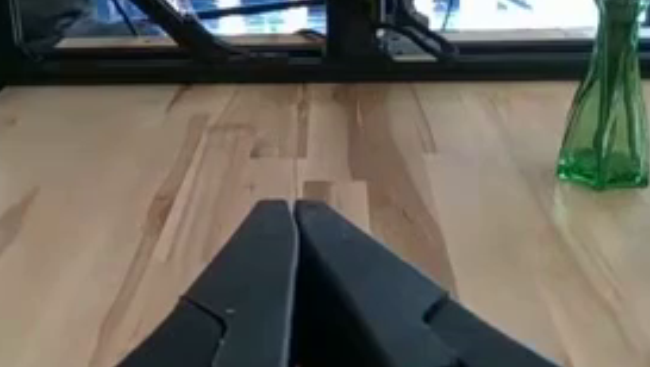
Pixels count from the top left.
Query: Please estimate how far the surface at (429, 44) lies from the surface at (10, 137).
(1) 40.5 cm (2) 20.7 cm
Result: (1)
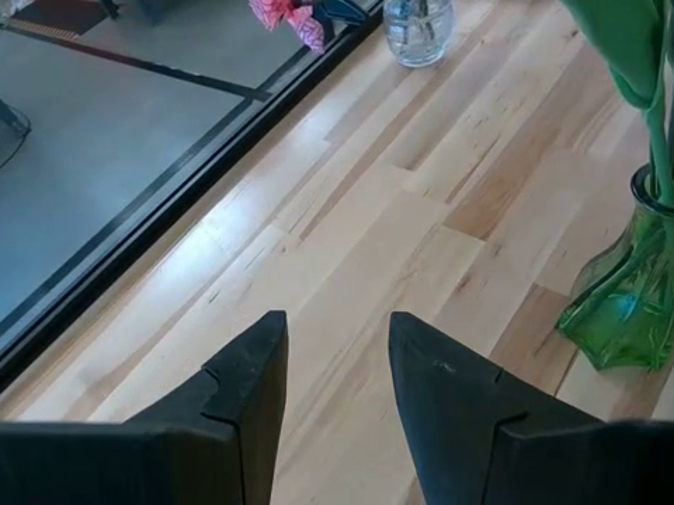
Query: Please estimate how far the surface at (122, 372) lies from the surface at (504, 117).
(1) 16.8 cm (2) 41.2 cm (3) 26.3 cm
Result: (2)
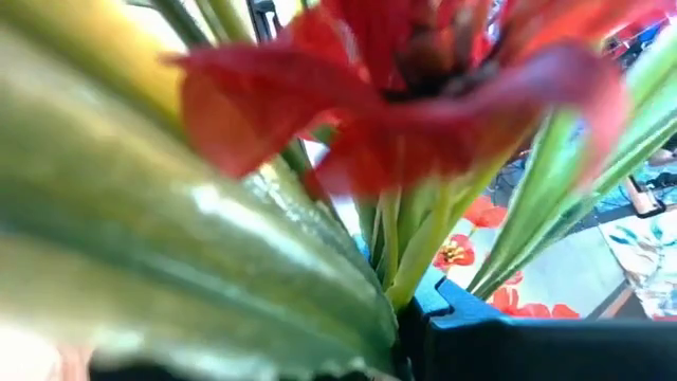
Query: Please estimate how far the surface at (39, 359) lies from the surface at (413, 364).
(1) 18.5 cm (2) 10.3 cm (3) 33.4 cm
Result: (3)
